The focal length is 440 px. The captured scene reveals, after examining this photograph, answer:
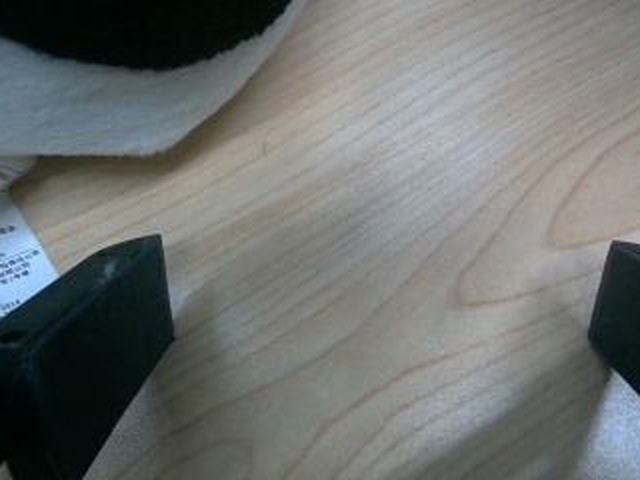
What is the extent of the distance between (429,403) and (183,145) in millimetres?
90

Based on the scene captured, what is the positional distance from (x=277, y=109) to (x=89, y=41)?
6.2cm

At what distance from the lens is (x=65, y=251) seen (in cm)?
10.8

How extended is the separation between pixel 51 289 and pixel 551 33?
15.0 centimetres

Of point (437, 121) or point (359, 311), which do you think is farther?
point (437, 121)

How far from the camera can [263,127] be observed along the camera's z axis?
0.396 ft

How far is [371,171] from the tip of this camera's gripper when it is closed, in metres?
0.026

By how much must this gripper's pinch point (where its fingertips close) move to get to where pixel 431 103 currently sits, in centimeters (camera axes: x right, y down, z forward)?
(1.7, -4.7, 0.9)

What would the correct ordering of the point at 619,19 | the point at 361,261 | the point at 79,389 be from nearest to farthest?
the point at 79,389 < the point at 361,261 < the point at 619,19

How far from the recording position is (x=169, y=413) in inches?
3.59

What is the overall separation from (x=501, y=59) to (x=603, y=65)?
31mm

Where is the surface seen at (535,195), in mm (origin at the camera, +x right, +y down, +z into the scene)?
(55, -12, 109)

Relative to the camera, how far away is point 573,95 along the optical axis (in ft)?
0.400

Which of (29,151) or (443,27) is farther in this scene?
(443,27)

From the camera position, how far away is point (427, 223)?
0.107 meters

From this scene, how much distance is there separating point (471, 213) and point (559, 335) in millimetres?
35

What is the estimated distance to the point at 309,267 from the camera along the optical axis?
0.103 meters

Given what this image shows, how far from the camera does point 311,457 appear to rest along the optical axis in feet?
0.284

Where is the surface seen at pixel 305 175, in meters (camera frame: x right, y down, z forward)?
(-0.004, -0.017, 0.114)

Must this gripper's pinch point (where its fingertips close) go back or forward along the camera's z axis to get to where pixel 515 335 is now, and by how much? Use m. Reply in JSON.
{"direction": "back", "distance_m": 0.018}

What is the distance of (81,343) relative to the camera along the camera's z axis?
6.2 centimetres

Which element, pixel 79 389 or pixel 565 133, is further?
pixel 565 133

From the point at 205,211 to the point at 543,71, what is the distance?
106 mm

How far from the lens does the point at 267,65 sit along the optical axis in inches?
5.13

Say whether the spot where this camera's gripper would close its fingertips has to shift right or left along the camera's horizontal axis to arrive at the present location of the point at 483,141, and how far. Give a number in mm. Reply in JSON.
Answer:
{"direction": "right", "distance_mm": 30}

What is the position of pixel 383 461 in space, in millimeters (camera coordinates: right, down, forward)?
(13, 44, 86)

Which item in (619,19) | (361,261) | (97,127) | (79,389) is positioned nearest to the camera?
(79,389)
